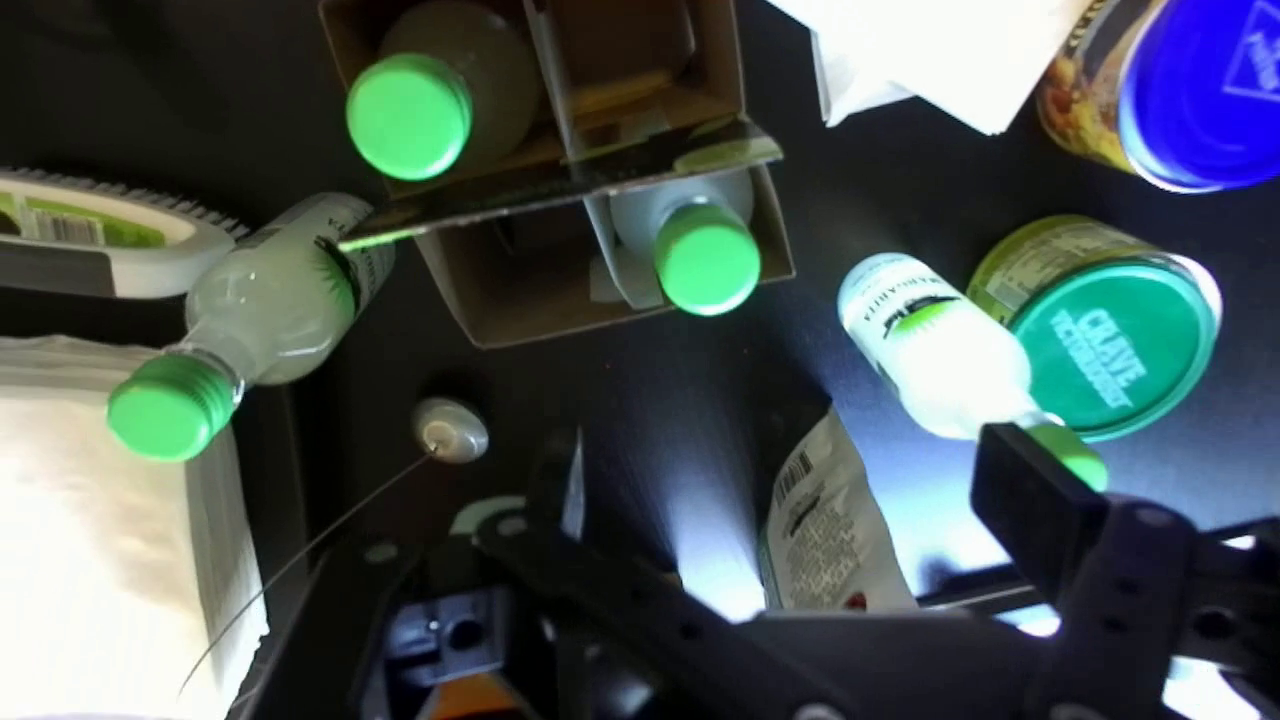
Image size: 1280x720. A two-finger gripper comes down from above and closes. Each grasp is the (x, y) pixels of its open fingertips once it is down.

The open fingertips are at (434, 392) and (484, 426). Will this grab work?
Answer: No

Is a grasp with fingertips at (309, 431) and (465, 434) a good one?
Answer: No

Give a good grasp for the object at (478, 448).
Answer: [[396, 397], [512, 432]]

